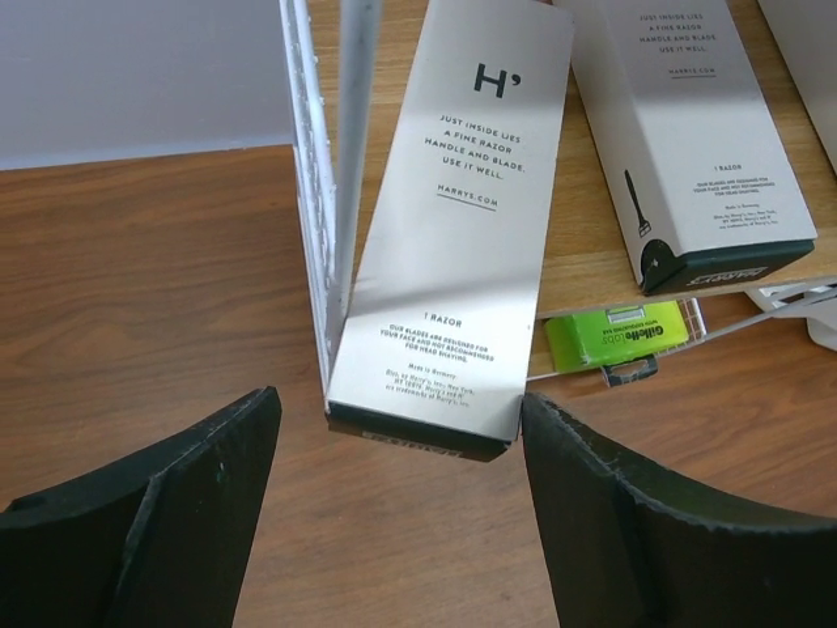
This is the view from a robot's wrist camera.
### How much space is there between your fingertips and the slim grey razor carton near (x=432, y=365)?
0.6 inches

